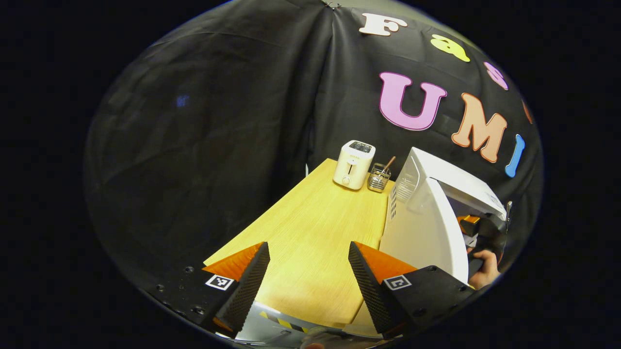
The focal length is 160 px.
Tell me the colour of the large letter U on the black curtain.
The letter U is pinkish purple.
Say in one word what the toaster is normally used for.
Toasting
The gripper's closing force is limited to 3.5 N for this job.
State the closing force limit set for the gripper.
3.5 N
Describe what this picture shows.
A fisheye view past two gripper jaws shows a wooden table with a toaster, a small wire holder and a white appliance with an open door, in front of a black curtain with colourful letters.
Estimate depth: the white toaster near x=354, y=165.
21.7 inches
